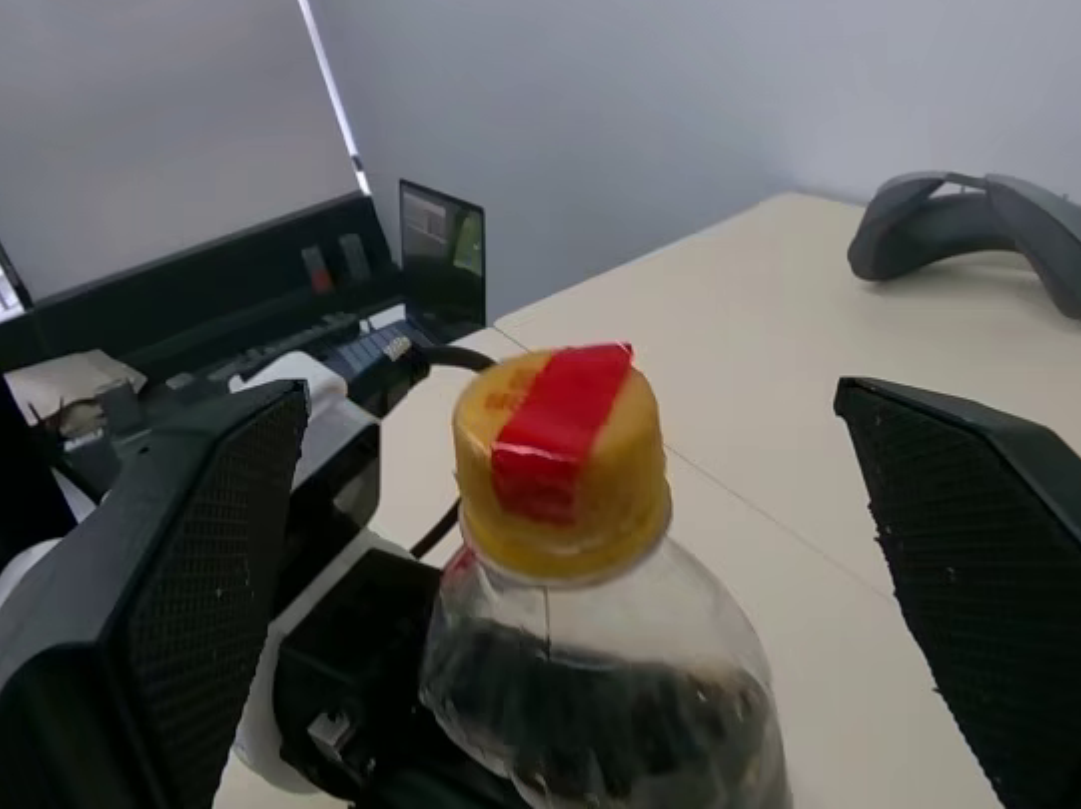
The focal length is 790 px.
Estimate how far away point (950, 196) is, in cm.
58.1
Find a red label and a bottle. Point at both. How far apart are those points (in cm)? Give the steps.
Red label: pixel (540, 450), depth ≈ 9.1 cm
Bottle: pixel (558, 564), depth ≈ 9.8 cm
Gap across the image ≈ 1.5 cm
Depth gap = 9.8 − 9.1 = 0.7 cm
Straight-line distance = √(gap across the image² + depth gap²) = √(1.5² + 0.7²) = 1.7 cm
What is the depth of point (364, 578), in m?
0.192
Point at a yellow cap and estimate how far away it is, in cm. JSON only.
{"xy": [568, 500], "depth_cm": 9.2}
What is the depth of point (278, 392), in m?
0.095
